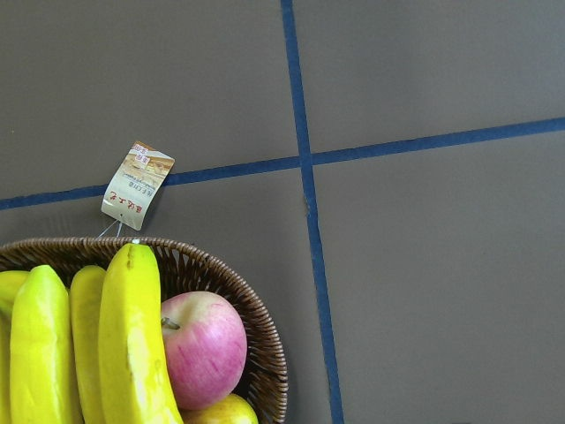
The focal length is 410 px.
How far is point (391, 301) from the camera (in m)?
0.35
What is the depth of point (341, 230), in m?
0.35
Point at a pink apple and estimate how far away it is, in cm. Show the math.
Position in the image: (203, 349)
Opposite edges: (198, 292), (213, 403)
Span in pixels = sqrt((213 - 198)^2 + (403 - 292)^2) = 112 px
True span ≈ 7.9 cm
Distance from the camera = focal length * true span / span in pixels = 410 * 7.9 / 112 = 28.9 cm
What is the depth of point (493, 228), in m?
0.34
